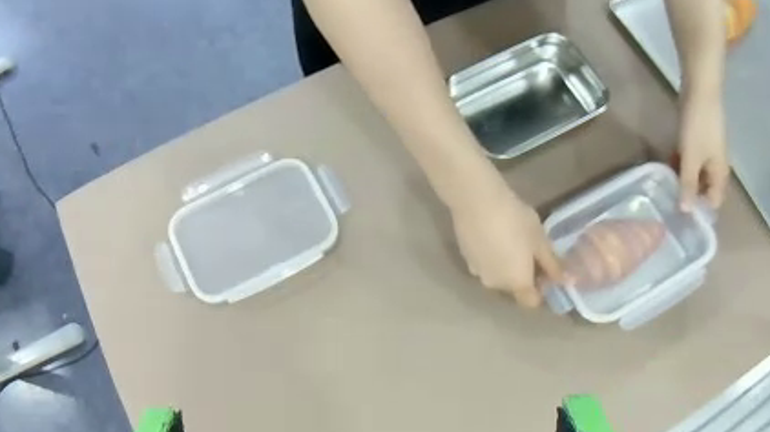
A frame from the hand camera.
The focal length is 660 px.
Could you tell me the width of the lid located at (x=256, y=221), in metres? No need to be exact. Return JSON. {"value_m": 0.21}
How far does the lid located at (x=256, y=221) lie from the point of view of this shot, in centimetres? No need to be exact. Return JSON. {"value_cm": 77}
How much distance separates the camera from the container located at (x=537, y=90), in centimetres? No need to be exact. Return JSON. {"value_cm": 83}
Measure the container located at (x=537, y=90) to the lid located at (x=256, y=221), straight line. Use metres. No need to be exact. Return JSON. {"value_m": 0.39}
